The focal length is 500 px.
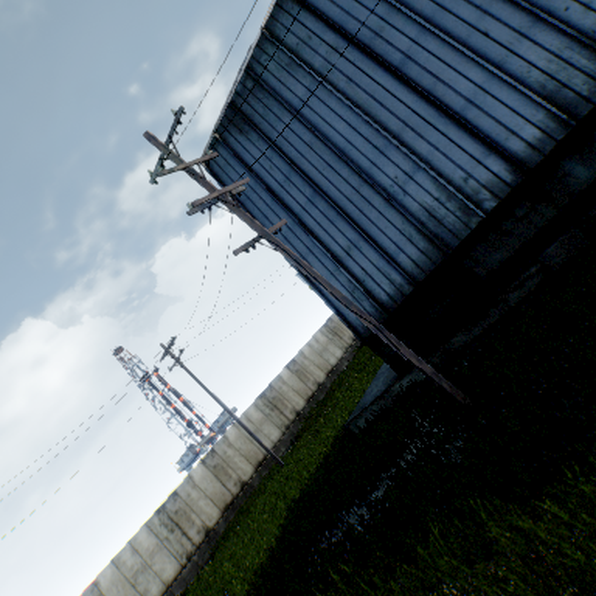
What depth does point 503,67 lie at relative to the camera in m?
12.7

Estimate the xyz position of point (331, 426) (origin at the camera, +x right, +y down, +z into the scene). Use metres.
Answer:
(1.35, 5.73, 24.14)

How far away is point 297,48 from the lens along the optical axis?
52.0 ft

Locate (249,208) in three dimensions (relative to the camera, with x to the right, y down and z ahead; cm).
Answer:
(-194, -353, 1897)

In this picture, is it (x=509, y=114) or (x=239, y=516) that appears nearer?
(x=509, y=114)

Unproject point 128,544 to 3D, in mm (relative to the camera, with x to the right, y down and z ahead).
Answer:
(-8749, 12370, 25602)

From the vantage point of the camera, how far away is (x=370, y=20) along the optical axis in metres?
14.2

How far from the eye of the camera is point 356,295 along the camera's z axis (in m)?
17.1

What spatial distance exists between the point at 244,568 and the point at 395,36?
1655cm

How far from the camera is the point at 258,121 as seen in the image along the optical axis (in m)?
17.6

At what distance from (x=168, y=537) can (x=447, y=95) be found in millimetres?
24889

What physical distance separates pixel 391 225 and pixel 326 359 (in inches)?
1082

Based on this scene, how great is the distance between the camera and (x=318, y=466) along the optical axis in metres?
19.4

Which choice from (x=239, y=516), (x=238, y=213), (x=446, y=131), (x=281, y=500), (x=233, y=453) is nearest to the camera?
(x=238, y=213)

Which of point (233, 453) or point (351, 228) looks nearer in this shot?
point (351, 228)

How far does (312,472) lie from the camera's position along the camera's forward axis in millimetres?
19725

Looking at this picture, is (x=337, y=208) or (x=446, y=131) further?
(x=337, y=208)

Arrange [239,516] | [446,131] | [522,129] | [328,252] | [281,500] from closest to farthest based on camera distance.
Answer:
[522,129]
[446,131]
[328,252]
[281,500]
[239,516]

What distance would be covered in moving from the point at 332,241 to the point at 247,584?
10.6 m

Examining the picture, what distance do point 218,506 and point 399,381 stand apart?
1737 cm

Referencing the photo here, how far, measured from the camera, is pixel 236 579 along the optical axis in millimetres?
16458

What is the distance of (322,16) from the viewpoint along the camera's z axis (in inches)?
589

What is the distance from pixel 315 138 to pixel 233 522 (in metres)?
21.6
